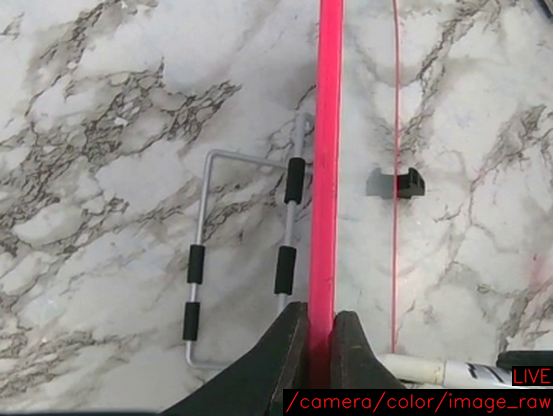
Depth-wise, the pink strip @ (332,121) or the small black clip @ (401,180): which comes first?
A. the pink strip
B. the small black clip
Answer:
A
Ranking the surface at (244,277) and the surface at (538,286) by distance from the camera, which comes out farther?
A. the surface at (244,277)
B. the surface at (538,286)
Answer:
B
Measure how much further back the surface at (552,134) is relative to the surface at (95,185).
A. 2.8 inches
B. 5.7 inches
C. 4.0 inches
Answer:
B
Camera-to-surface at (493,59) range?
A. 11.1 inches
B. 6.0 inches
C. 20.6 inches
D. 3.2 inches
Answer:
C
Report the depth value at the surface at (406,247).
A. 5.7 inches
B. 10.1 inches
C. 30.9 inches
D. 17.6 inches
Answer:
D
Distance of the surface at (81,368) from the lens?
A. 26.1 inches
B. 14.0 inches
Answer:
B
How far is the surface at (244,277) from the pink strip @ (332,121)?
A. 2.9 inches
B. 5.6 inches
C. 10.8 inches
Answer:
C
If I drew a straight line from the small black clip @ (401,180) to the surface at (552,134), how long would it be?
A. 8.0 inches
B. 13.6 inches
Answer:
A
